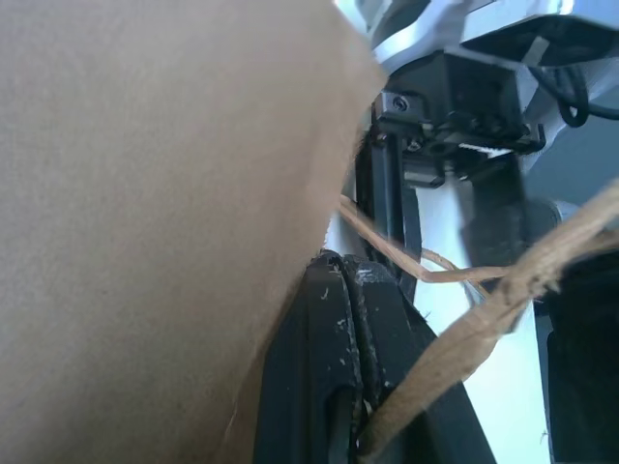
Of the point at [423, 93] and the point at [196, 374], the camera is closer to the point at [196, 374].
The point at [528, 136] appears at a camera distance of 6.9 in.
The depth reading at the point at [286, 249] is 3.7 in.
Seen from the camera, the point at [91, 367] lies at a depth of 2.6 in.
